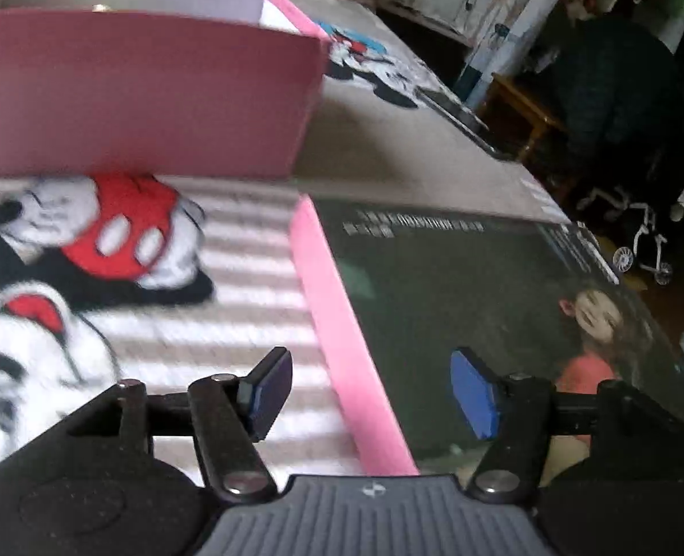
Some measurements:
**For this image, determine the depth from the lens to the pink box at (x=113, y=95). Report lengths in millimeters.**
202 millimeters

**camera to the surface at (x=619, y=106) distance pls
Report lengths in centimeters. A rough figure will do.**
126 centimeters

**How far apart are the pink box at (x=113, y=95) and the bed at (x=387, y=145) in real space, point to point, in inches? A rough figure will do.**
11 inches

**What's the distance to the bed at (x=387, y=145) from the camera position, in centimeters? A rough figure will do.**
40 centimeters

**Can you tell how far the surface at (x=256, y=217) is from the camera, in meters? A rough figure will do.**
0.26 meters

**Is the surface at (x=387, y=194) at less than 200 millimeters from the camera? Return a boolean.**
false

